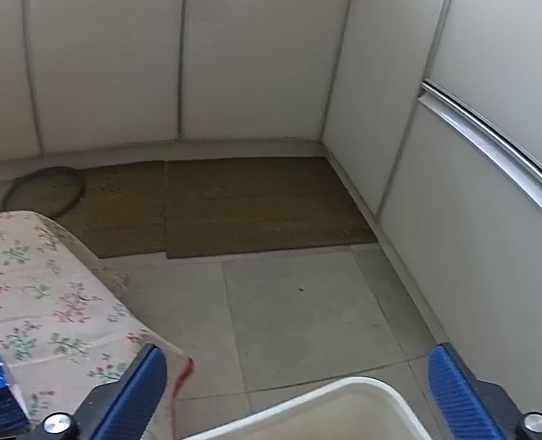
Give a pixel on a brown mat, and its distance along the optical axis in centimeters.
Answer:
(229,204), 89.1 centimeters

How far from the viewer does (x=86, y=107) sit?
32.39 inches

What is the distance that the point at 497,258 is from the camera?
16.67 inches

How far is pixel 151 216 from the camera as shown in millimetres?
830

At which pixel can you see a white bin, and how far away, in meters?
(410, 434), 0.254 meters

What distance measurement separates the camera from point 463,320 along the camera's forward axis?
0.49 meters

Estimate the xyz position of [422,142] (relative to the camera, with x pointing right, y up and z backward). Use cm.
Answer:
(25.8, 13.8, -58.6)

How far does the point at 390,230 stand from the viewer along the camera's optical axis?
0.71m

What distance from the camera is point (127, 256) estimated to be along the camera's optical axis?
72.7 cm

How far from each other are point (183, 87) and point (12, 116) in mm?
480

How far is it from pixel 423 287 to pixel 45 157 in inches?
39.41

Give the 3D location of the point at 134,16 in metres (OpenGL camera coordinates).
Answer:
(-0.321, 0.477, -0.710)

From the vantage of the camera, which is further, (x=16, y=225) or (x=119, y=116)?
(x=119, y=116)

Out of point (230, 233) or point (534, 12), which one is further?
point (230, 233)

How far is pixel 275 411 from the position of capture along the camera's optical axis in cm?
25.8

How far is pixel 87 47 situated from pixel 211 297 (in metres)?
0.66

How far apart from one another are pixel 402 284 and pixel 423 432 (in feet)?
1.70

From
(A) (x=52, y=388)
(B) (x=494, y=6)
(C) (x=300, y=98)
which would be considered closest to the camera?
(A) (x=52, y=388)

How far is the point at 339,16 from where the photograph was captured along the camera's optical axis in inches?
31.92
